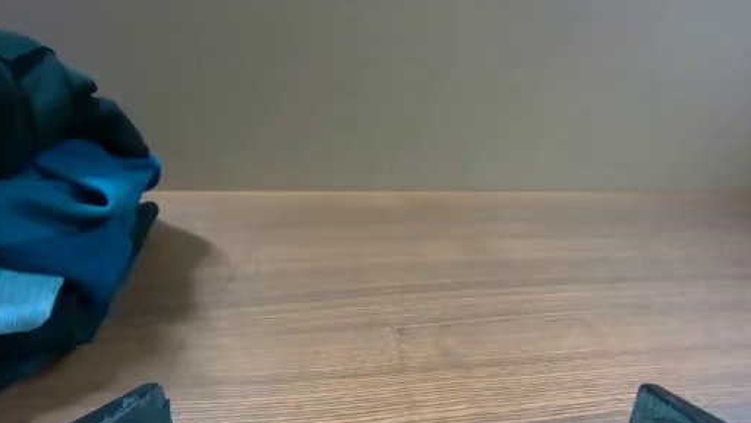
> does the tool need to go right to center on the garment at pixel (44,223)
no
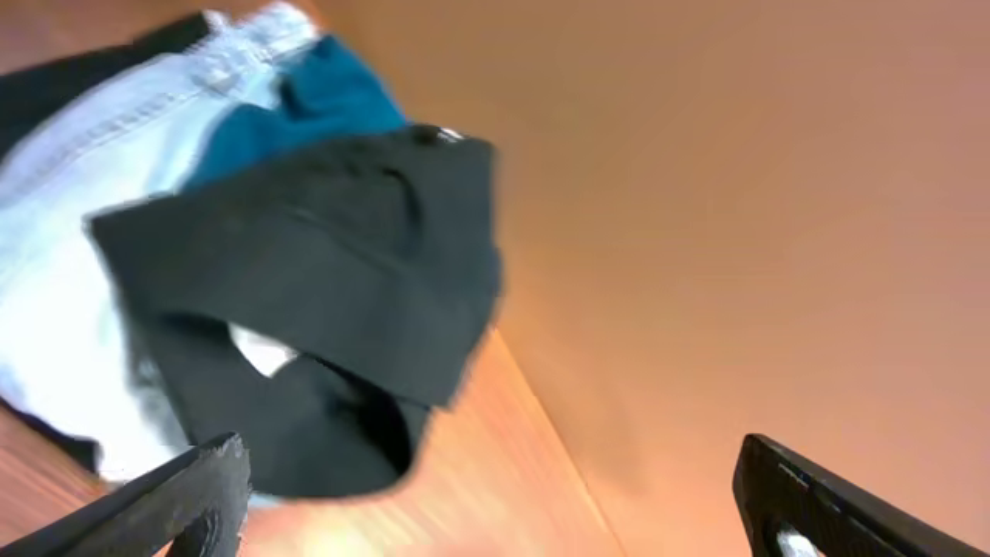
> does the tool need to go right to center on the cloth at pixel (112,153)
no
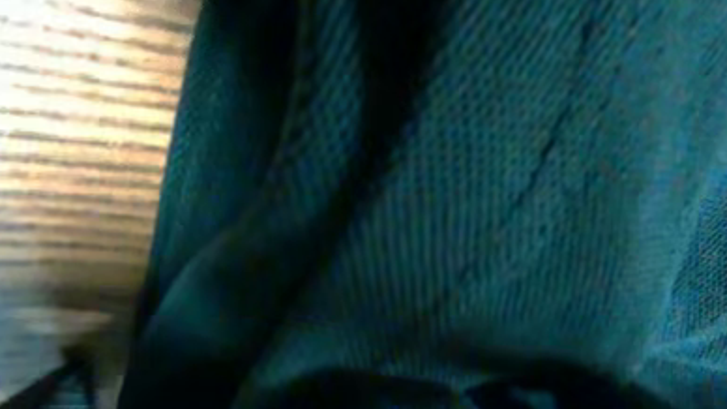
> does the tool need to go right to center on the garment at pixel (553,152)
yes
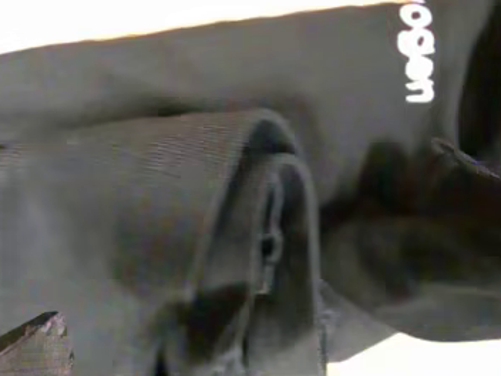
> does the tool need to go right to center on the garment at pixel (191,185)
no
